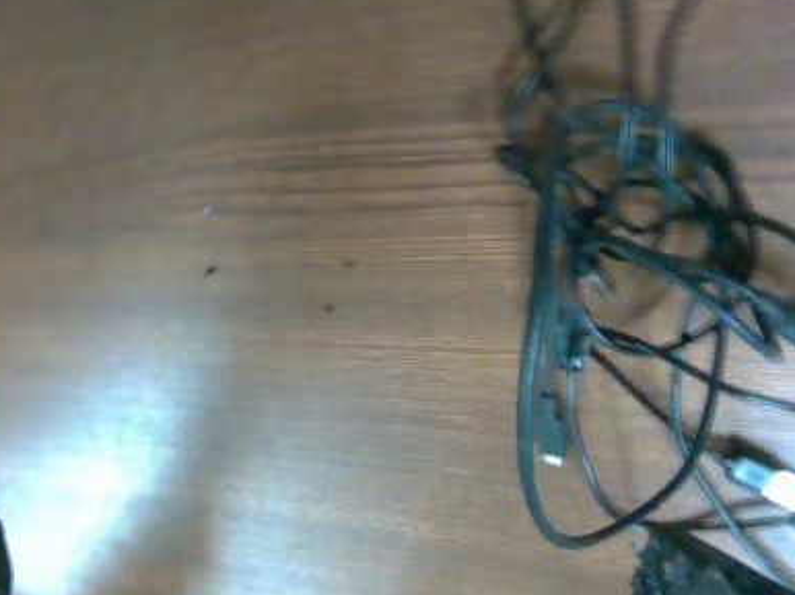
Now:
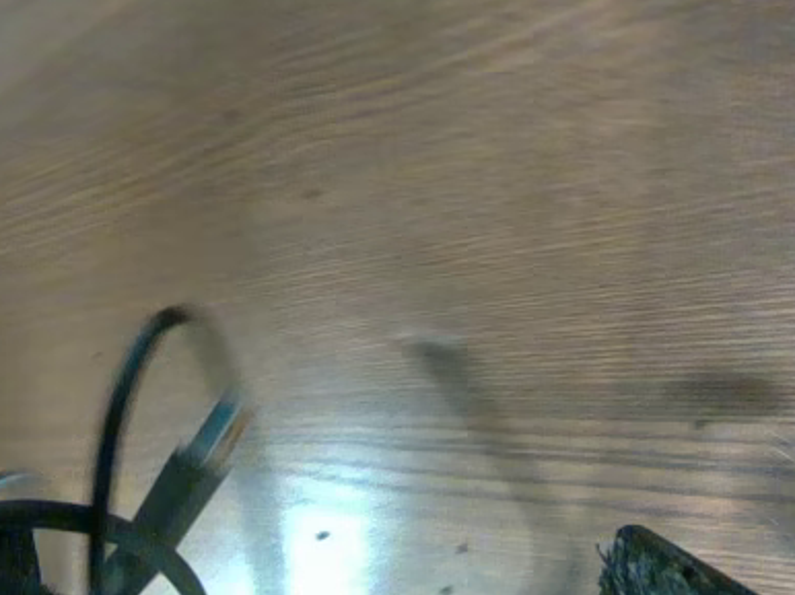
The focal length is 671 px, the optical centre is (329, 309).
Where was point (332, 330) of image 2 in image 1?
[240, 52]
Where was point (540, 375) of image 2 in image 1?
[438, 83]
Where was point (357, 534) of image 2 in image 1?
[242, 266]
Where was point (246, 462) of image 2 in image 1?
[133, 205]
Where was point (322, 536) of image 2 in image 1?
[210, 271]
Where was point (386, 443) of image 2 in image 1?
[284, 167]
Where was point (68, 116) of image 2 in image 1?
out of view
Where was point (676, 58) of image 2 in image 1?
out of view
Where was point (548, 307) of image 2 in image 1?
[452, 16]
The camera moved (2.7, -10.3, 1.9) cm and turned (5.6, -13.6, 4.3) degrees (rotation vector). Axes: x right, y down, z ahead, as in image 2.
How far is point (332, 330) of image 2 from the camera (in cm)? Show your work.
In image 1: (240, 52)
Lens distortion: small
With the camera's turn undone = (240, 52) rotated by (-5.6, 13.6, -4.3) degrees = (384, 127)
Disparity in y = 127 - 330 = -203 px
Pixels from centre = 127 - 309 = -182 px
Depth = (focal length × move down - pixels from centre × move ahead) / disparity = (671 × (-10.3) - (-182) × 1.9) / (-203) = (-6911.3 - (-345.8)) / (-203) = -6565.5 / (-203) = 32.3 cm
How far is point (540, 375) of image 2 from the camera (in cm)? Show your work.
In image 1: (438, 83)
Lens distortion: small
With the camera's turn undone = (438, 83) rotated by (-5.6, 13.6, -4.3) degrees = (589, 128)
Disparity in y = 128 - 375 = -247 px
Pixels from centre = 128 - 309 = -181 px
Depth = (focal length × move down - pixels from centre × move ahead) / disparity = (671 × (-10.3) - (-181) × 1.9) / (-247) = (-6911.3 - (-343.9)) / (-247) = -6567.4 / (-247) = 26.6 cm
